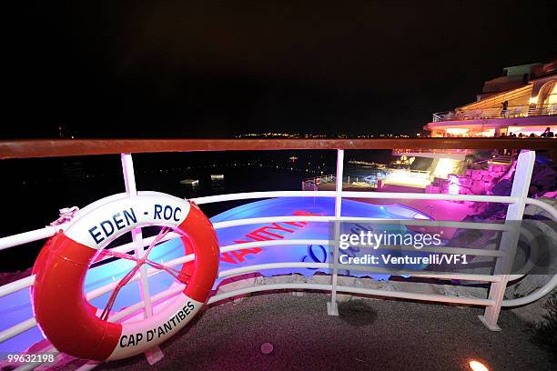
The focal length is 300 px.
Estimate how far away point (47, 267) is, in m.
1.096
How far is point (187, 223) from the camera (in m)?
1.357
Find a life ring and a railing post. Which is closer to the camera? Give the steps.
Life ring: at (84, 249), depth ≈ 113.7 cm
Railing post: at (140, 252), depth ≈ 133.9 cm
Depths: 113.7 < 133.9
Answer: life ring
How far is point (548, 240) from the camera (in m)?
1.762
